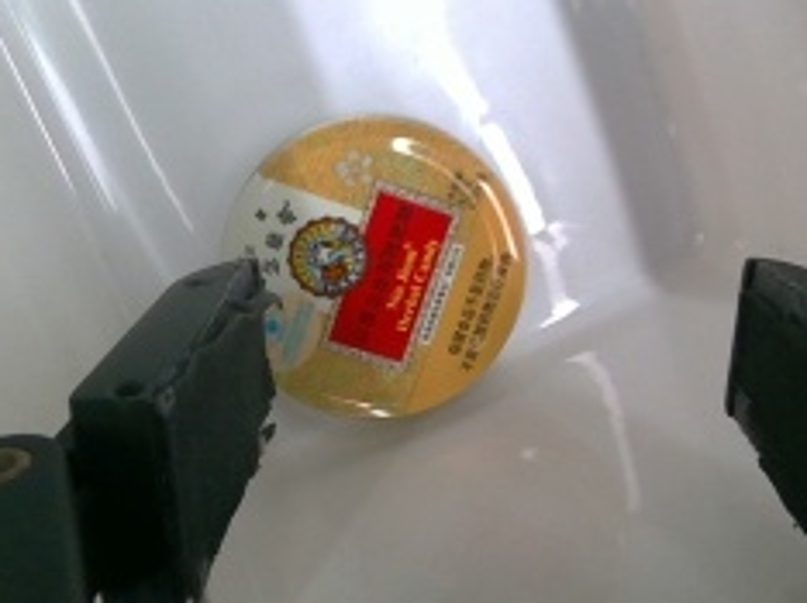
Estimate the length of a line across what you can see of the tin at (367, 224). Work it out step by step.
Real size ≈ 7.0 cm
Opposite edges: (328, 124), (438, 403)
Size in pixels = sqrt((438 - 328)^2 + (403 - 124)^2) = 300 px
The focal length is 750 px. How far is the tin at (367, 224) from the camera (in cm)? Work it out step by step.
Distance = focal length * real size / size in pixels = 750 * 7.0 / 300 = 17.5 cm
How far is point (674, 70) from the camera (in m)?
0.200
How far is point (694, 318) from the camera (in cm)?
20.5
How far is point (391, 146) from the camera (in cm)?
17.0
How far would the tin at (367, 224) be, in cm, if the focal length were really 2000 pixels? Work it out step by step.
Distance = focal length * real size / size in pixels = 2000 * 7.0 / 300 = 46.7 cm
